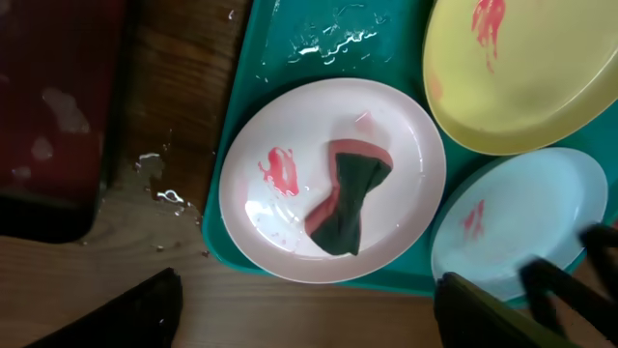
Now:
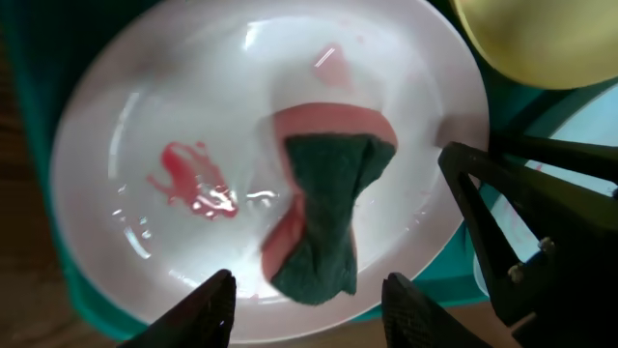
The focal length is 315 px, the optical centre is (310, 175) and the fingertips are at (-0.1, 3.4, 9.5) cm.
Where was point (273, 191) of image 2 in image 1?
[322, 184]
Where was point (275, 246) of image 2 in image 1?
[315, 217]
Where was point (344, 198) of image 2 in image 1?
[361, 190]
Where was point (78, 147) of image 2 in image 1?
[241, 141]
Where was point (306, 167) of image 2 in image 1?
[344, 170]
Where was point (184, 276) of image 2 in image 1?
[259, 229]
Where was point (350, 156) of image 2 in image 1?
[367, 167]
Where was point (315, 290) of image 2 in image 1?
[336, 244]
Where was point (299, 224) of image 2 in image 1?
[333, 204]
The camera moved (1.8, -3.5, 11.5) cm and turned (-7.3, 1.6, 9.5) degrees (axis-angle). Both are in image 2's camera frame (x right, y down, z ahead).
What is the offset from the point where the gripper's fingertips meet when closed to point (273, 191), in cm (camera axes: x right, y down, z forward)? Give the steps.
Same point in image 1: (322, 184)
Lens distortion: small
Without the rotation = (322, 184) rotated by (7.3, -1.6, -9.5) degrees = (311, 143)
Disparity in y = 143 − 191 = -48 px
Pixels from centre = 143 − 175 = -32 px
Depth = (focal length × move down − pixels from centre × move ahead) ÷ disparity = (315 × (-3.5) − (-32) × 11.5) ÷ (-48) = (-1102.5 − (-368)) ÷ (-48) = -734.5 ÷ (-48) = 15.3 cm
Right of the camera = (x − centre x) × depth ÷ focal length = (273 − 310) × 15.3 ÷ 315 = -1.8 cm
Down from the camera = (y − centre y) × depth ÷ focal length = (191 − 175) × 15.3 ÷ 315 = 0.8 cm
From the fingertips = (right, down, depth) − fingertips = (-1.8, 0.8, 15.3) − (-0.1, 3.4, 9.5) = (-1.7, -2.6, 5.8) cm
If I closed now, would that point be between the fingertips? no
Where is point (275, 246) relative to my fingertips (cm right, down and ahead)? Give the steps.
Same point in image 1: (315, 217)
Lens distortion: small
Without the rotation = (315, 217) rotated by (7.3, -1.6, -9.5) degrees = (310, 176)
Disparity in y = 176 − 246 = -70 px
Pixels from centre = 176 − 175 = 1 px
Depth = (focal length × move down − pixels from centre × move ahead) ÷ disparity = (315 × (-3.5) − 1 × 11.5) ÷ (-70) = (-1102.5 − 11.5) ÷ (-70) = -1114 ÷ (-70) = 15.9 cm
Right of the camera = (x − centre x) × depth ÷ focal length = (275 − 310) × 15.9 ÷ 315 = -1.8 cm
Down from the camera = (y − centre y) × depth ÷ focal length = (246 − 175) × 15.9 ÷ 315 = 3.6 cm
From the fingertips = (right, down, depth) − fingertips = (-1.8, 3.6, 15.9) − (-0.1, 3.4, 9.5) = (-1.7, 0.2, 6.4) cm
If I closed now, would that point be between the fingertips? no
